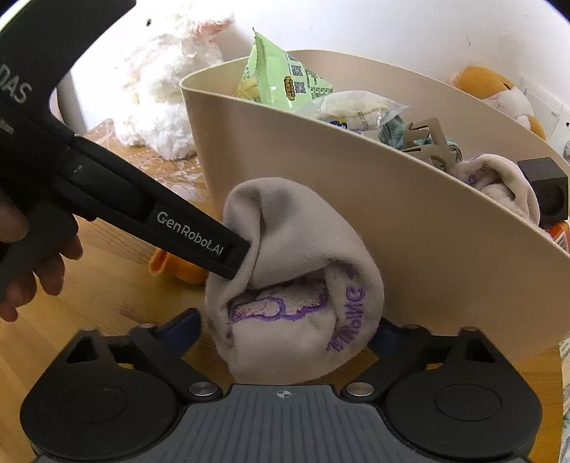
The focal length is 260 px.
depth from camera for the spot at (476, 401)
It's about 1.7 inches away.
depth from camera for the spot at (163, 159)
It's about 10.5 inches away.
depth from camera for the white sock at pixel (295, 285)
It's about 3.7 inches away.
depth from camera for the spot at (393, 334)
It's about 3.3 inches away.
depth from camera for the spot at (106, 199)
It's about 3.0 inches away.
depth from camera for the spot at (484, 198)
It's about 2.6 inches away.
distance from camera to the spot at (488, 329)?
I'd say 4.0 inches.
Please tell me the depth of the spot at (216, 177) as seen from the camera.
Approximately 6.2 inches.
